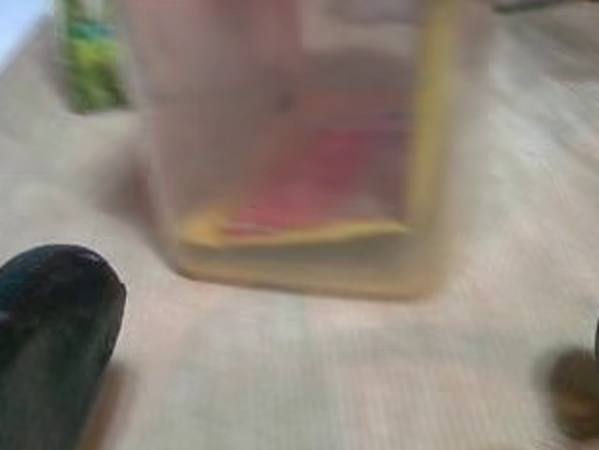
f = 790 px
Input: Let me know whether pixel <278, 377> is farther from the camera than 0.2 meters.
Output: No
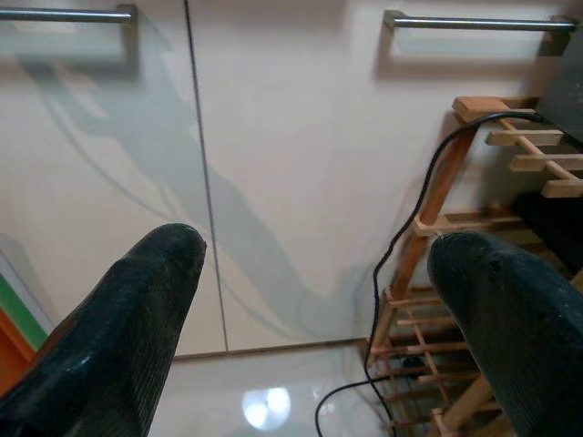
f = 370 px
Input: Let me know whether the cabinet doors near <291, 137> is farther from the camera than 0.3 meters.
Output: Yes
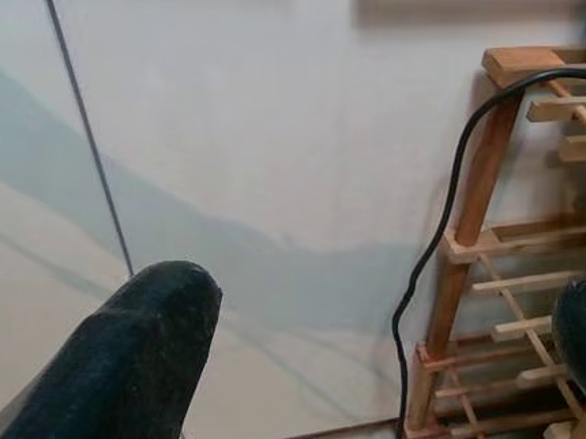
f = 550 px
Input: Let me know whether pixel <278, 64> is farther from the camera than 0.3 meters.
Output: Yes
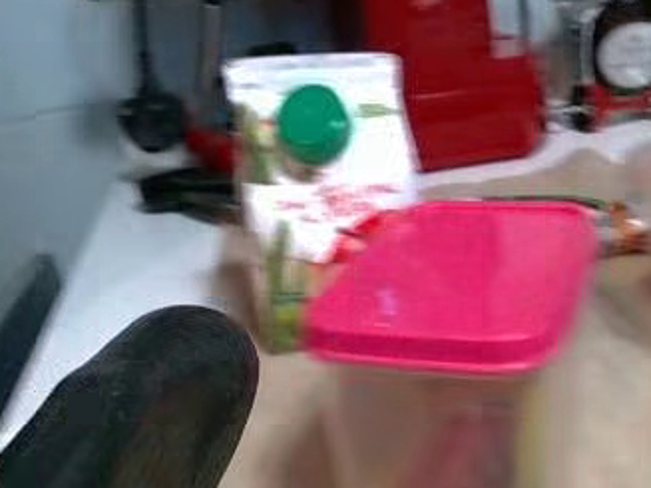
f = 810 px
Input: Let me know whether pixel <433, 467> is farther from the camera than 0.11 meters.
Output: Yes
